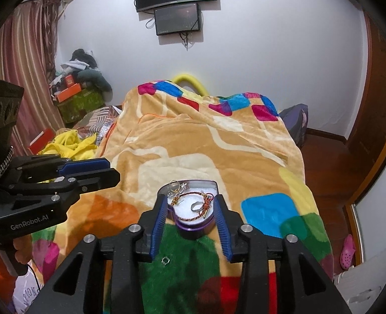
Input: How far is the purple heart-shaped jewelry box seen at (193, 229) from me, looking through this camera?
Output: 18.8 centimeters
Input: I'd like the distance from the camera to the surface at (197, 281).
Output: 15.1 centimeters
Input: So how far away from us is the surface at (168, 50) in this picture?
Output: 120.7 centimeters
